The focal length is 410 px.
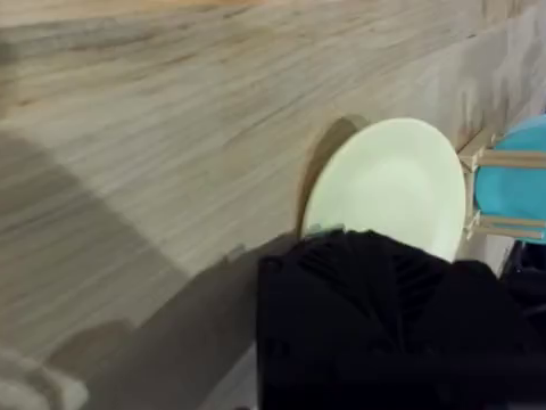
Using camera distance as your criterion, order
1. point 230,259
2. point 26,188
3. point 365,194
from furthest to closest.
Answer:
point 365,194, point 230,259, point 26,188

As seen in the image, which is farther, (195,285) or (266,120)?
(266,120)

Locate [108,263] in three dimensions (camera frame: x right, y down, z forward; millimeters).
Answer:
(-48, 17, 117)

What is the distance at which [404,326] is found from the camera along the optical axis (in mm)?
137

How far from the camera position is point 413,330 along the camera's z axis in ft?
0.45

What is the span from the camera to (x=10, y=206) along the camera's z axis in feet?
0.31

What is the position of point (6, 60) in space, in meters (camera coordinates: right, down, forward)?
(-0.061, -0.033, 0.091)

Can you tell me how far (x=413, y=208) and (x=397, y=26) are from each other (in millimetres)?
119

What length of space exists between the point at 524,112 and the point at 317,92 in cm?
62.6

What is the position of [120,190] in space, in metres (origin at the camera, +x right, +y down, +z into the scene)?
(-0.045, -0.004, 0.118)

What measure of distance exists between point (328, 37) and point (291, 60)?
0.03m

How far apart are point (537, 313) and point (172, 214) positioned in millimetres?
651

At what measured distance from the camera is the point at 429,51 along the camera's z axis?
1.016 feet

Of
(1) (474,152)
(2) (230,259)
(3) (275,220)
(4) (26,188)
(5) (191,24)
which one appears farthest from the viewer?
(1) (474,152)

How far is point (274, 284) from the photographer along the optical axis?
0.501ft

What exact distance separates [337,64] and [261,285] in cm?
11.8

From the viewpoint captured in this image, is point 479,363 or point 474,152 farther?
point 474,152

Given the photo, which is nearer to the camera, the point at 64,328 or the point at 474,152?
the point at 64,328

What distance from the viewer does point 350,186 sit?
7.81 inches

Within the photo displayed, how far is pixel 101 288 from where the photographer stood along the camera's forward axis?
0.382 feet

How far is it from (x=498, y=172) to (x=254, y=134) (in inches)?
13.22

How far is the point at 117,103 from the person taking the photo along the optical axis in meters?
0.11

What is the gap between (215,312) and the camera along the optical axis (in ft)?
0.52
